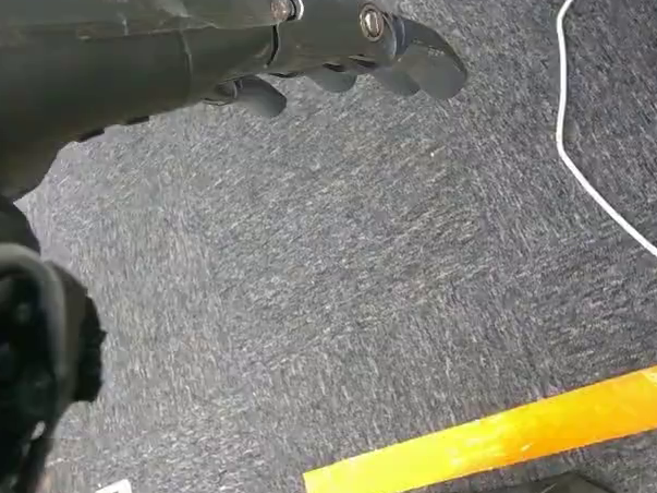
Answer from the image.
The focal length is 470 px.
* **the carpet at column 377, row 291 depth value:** 741 mm
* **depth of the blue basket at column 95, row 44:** not in this picture
